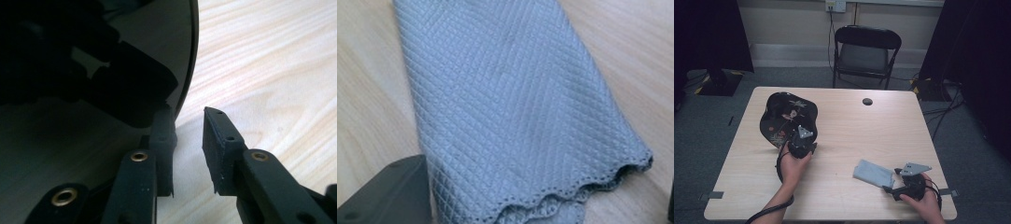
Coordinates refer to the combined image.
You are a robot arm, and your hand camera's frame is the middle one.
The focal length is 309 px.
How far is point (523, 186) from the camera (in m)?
0.095
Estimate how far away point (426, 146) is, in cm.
10.6
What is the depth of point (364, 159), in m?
0.114
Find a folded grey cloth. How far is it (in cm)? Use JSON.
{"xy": [506, 102], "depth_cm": 11.3}
